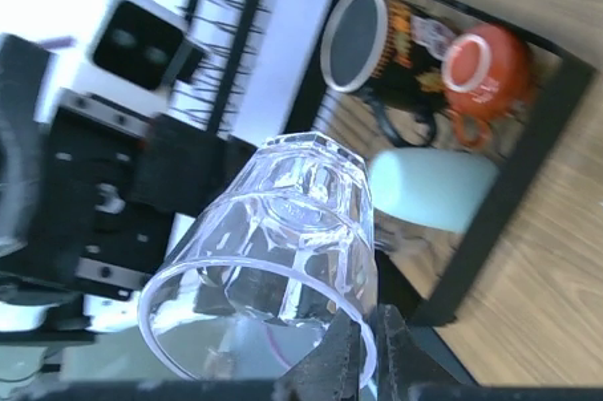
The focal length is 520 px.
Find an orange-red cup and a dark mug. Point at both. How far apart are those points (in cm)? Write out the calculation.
Orange-red cup: at (481, 71), depth ≈ 44.2 cm
Dark mug: at (361, 44), depth ≈ 49.6 cm
Gap in the image plane ≈ 11.1 cm
Depth gap = 49.6 − 44.2 = 5.4 cm
Distance = √(gap in the image plane² + depth gap²) = √(11.1² + 5.4²) = 12.3 cm
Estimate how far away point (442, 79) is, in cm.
52.2
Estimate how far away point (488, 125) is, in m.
0.50
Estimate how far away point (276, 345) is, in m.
0.16
